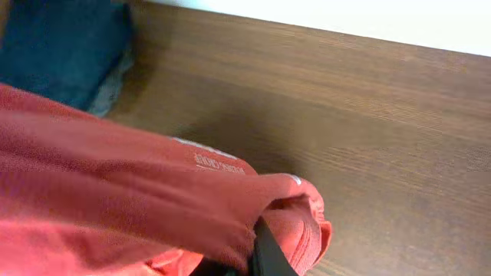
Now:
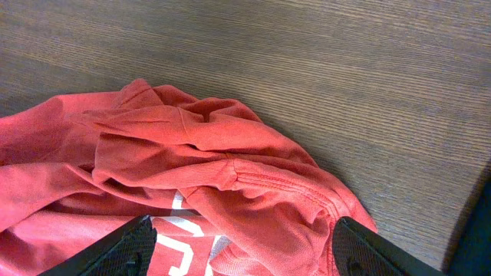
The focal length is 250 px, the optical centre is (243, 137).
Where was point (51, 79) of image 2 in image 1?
[235, 92]
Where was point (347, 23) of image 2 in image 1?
[431, 68]
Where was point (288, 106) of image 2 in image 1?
[399, 112]
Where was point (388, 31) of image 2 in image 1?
[457, 74]
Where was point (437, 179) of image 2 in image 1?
out of view
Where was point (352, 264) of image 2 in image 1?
on the gripper
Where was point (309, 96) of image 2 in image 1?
[412, 107]
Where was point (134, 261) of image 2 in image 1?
on the gripper
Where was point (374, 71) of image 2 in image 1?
[450, 95]
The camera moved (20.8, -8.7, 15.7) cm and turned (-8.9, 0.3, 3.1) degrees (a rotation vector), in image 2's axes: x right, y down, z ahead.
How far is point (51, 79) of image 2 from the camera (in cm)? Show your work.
Match in image 1: (235, 92)
Lens distortion: small
Without the rotation = (235, 92) rotated by (8.9, -0.3, -3.1) degrees = (230, 51)
Disparity in x = 230 - 51 = 179 px
Pixels from centre = 230 - 243 = -13 px
Depth = (focal length · move right - pixels from centre · move ahead) / disparity = (250 · 20.8 - (-13) · 15.7) / 179 = (5200 - (-204.1)) / 179 = 5404.1 / 179 = 30.2 cm
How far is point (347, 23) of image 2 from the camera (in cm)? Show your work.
Match in image 1: (431, 68)
Lens distortion: small
Without the rotation = (431, 68) rotated by (8.9, -0.3, -3.1) degrees = (435, 13)
Disparity in x = 435 - 347 = 88 px
Pixels from centre = 435 - 243 = 192 px
Depth = (focal length · move right - pixels from centre · move ahead) / disparity = (250 · 20.8 - 192 · 15.7) / 88 = (5200 - 3014.4) / 88 = 2185.6 / 88 = 24.8 cm
